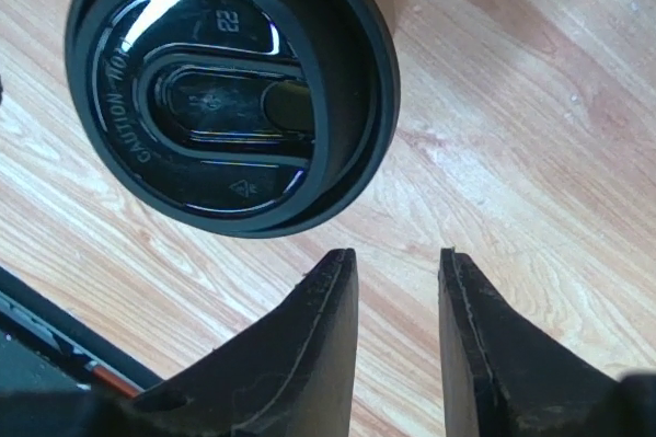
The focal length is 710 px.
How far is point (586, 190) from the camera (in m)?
0.290
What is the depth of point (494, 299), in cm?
11.0
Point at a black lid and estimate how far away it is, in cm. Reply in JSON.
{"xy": [233, 62], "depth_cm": 16.4}
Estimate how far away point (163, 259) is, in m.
0.343
